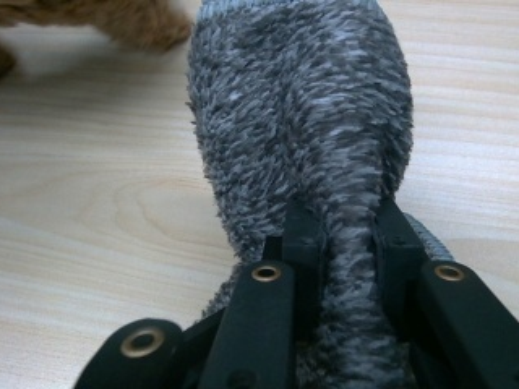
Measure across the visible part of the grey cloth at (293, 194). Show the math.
Real size ≈ 5.3 cm
Endpoints: (215, 194), (395, 194)
Size in the image = 395 − 215 = 180 px
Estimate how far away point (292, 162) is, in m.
0.092
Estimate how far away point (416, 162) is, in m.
0.183
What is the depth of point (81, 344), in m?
0.160
